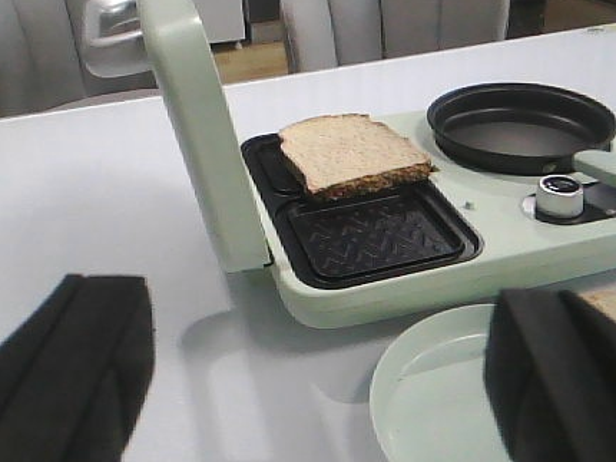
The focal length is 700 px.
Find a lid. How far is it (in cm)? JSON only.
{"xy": [178, 46], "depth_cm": 34.4}
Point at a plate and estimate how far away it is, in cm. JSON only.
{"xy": [436, 428], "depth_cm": 42.0}
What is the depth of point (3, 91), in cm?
156.5
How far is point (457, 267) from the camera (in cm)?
47.2
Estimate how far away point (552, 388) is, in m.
0.09
